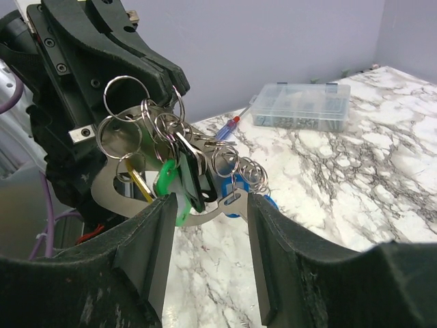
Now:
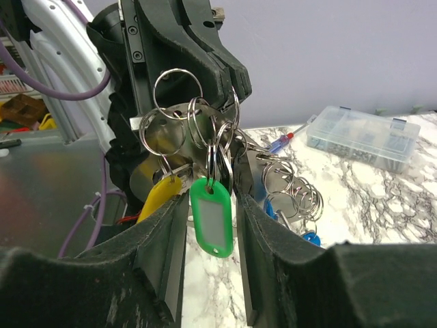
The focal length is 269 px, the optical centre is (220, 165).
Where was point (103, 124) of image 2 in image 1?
[32, 142]
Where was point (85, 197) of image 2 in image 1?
[37, 226]
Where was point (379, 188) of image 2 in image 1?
[326, 149]
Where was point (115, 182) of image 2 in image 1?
[62, 201]
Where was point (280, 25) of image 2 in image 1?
[202, 14]
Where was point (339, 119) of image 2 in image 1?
[278, 94]
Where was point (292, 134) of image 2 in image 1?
[238, 118]
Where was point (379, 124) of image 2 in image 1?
[315, 91]
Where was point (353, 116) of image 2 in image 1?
[291, 89]
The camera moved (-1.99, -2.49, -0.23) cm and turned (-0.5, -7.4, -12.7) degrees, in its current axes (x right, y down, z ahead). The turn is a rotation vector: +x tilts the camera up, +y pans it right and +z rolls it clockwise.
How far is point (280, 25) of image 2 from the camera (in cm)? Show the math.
Same point in image 1: (202, 14)
Lens distortion: small
Corrected for the turn = (202, 14) rotated by (0.5, 7.4, 12.7) degrees = (271, 13)
Parallax in y = 13 − 25 = -12 px
Pixels from centre = 13 − 165 = -152 px
Depth = (focal length × move down − pixels from centre × move ahead) / parallax = (269 × (-2.49) − (-152) × (-0.23)) / (-12) = (-669.81 − 34.96) / (-12) = -704.77 / (-12) = 58.7 cm
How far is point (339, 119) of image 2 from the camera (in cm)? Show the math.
Same point in image 1: (278, 94)
Lens distortion: small
Corrected for the turn = (278, 94) rotated by (0.5, 7.4, 12.7) degrees = (331, 108)
Parallax in y = 108 − 119 = -11 px
Pixels from centre = 108 − 165 = -57 px
Depth = (focal length × move down − pixels from centre × move ahead) / parallax = (269 × (-2.49) − (-57) × (-0.23)) / (-11) = (-669.81 − 13.11) / (-11) = -682.92 / (-11) = 62.1 cm
